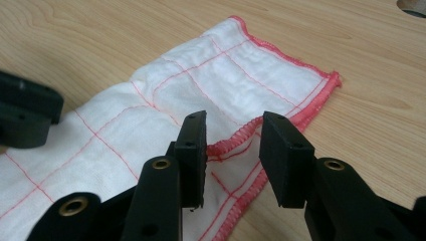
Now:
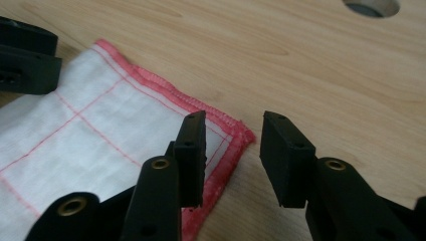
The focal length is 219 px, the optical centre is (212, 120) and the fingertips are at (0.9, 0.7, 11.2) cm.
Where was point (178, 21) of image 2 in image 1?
[265, 13]
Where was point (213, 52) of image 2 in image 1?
[293, 34]
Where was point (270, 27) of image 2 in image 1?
[337, 21]
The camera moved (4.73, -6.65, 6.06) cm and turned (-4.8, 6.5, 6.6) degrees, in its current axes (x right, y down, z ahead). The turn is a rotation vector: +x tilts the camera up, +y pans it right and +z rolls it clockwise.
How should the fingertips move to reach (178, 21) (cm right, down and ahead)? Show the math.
In image 1: (265, 13)
Lens distortion: small
With the camera's turn undone = (265, 13) rotated by (4.8, -6.5, -6.6) degrees = (227, -13)
Shift in x = 227 - 178 = 49 px
Pixels from centre = 227 - 212 = 15 px
Depth = (focal length * move right - pixels from centre * move ahead) / shift = (219 * 4.73 - 15 * 6.06) / 49 = (1035.87 - 90.9) / 49 = 944.97 / 49 = 19.3 cm
Right of the camera = (x - centre x) * depth / focal length = (178 - 212) * 19.3 / 219 = -3.0 cm
Down from the camera = (y - centre y) * depth / focal length = (21 - 120) * 19.3 / 219 = -8.7 cm
From the fingertips = (right, down, depth) - fingertips = (-3.0, -8.7, 19.3) - (0.9, 0.7, 11.2) = (-3.9, -9.4, 8.1) cm
Between the fingers? no
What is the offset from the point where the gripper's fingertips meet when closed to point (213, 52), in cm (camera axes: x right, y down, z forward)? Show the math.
In image 1: (293, 34)
Lens distortion: small
With the camera's turn undone = (293, 34) rotated by (4.8, -6.5, -6.6) degrees = (257, 8)
Shift in x = 257 - 213 = 44 px
Pixels from centre = 257 - 212 = 45 px
Depth = (focal length * move right - pixels from centre * move ahead) / shift = (219 * 4.73 - 45 * 6.06) / 44 = (1035.87 - 272.7) / 44 = 763.17 / 44 = 17.3 cm
Right of the camera = (x - centre x) * depth / focal length = (213 - 212) * 17.3 / 219 = 0.1 cm
Down from the camera = (y - centre y) * depth / focal length = (52 - 120) * 17.3 / 219 = -5.4 cm
From the fingertips = (right, down, depth) - fingertips = (0.1, -5.4, 17.3) - (0.9, 0.7, 11.2) = (-0.8, -6.1, 6.1) cm
Between the fingers? no
